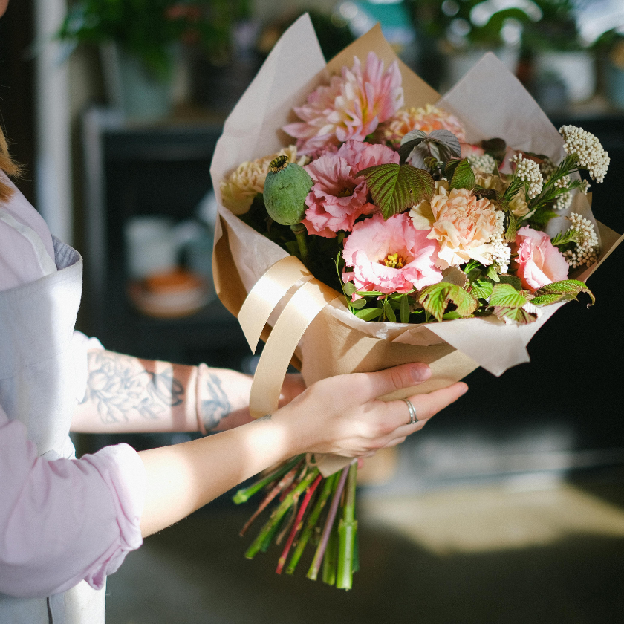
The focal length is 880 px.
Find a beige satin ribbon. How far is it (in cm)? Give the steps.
Location: (281, 328)
Opposite edges: (255, 417), (298, 260)
Apparent size = √((298 - 255)² + (417 - 260)²) = 163 px
Physical size ≈ 14.5 cm
Depth = focal length × physical size / apparent size = 880 × 14.5 / 163 = 78.3 cm
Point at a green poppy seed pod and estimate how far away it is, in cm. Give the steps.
Location: (286, 191)
Opposite edges: (285, 156), (287, 224)
Apparent size = √((287 - 285)² + (224 - 156)²) = 68 px
Physical size ≈ 5.8 cm
Depth = focal length × physical size / apparent size = 880 × 5.8 / 68 = 75.1 cm
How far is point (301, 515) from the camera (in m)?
0.952
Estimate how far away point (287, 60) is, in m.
0.863
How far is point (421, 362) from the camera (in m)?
0.811
